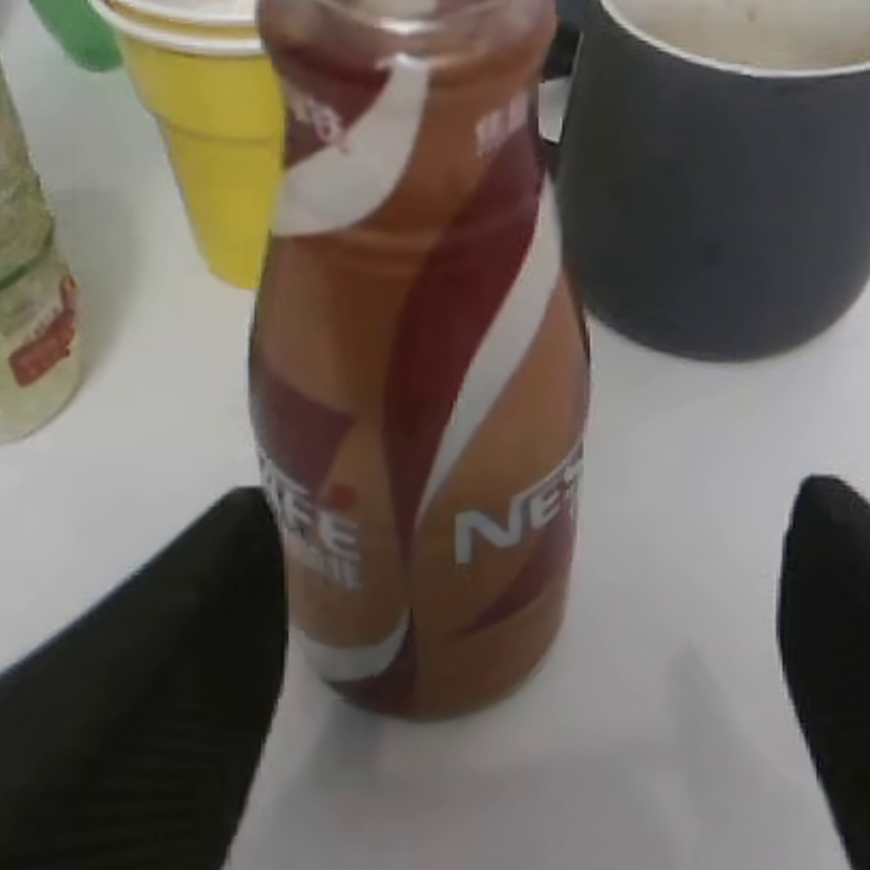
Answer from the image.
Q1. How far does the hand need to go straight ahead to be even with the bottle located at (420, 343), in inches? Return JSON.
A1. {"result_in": 1.1}

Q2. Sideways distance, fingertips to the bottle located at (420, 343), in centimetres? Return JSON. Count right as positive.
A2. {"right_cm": -1.5}

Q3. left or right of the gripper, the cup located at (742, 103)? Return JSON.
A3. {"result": "right"}

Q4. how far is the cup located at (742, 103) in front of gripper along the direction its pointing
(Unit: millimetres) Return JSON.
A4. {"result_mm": 125}

